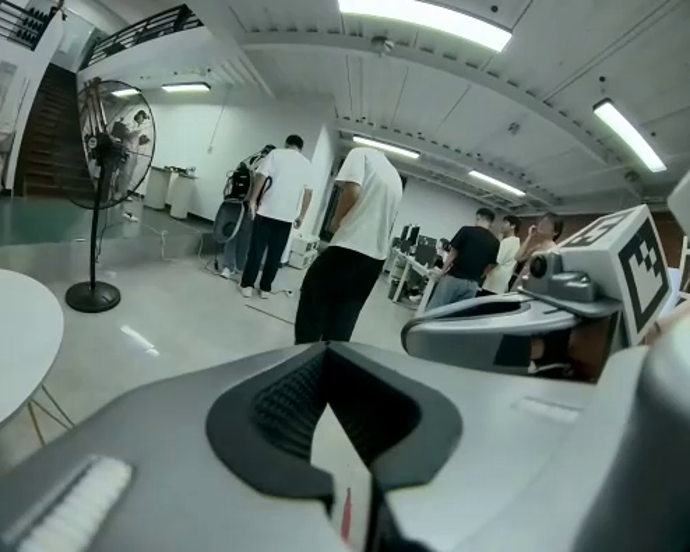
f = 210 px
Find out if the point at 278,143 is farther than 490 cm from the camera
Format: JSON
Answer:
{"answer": false}
